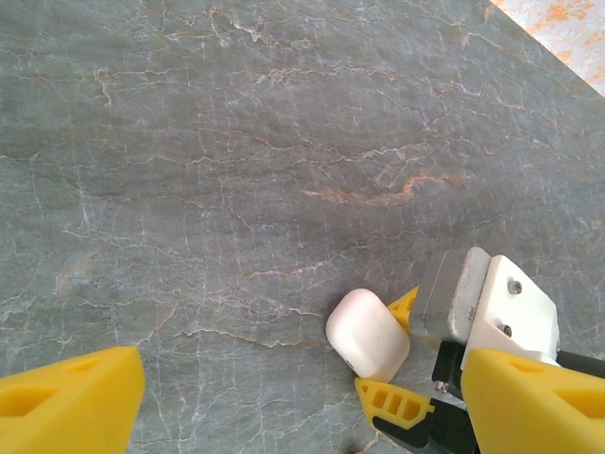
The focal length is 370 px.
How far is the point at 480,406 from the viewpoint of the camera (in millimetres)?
84

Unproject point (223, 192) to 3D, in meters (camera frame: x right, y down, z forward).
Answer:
(-0.045, -0.021, 0.226)

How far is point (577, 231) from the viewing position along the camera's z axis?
42.4cm

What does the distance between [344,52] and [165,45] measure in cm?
14.2

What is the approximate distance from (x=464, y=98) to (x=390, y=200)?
6.29 inches

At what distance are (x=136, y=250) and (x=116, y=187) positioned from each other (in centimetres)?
3.5

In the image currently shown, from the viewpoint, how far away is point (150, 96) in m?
0.215

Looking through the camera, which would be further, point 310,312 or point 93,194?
point 310,312

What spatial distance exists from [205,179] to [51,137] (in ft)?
0.262

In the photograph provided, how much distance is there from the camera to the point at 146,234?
200 millimetres

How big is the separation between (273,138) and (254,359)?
0.463 ft

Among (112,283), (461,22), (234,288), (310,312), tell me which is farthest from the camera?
(461,22)

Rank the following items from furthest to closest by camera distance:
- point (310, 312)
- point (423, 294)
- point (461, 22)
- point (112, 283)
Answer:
1. point (461, 22)
2. point (310, 312)
3. point (112, 283)
4. point (423, 294)

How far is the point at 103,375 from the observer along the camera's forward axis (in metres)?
0.077

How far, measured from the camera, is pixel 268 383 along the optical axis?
0.712 ft

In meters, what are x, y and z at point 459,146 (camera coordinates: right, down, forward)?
(0.152, -0.077, 0.348)

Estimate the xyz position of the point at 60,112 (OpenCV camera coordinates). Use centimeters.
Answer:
(-12.3, -6.0, 19.1)

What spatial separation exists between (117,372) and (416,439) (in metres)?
0.160

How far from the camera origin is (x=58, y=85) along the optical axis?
7.59 inches

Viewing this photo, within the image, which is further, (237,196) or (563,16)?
(563,16)

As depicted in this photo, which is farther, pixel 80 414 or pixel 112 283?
pixel 112 283

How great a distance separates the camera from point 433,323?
155 millimetres

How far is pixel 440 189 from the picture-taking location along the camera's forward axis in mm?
322
